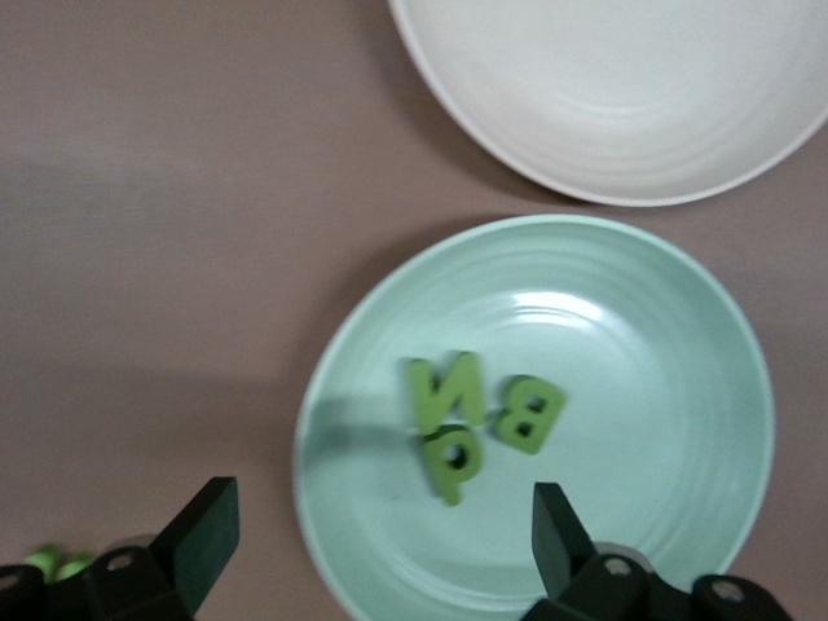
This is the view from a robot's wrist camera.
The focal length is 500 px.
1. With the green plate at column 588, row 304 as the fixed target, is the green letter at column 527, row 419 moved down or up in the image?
up
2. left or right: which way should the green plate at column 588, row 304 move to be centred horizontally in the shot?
left
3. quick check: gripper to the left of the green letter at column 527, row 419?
yes
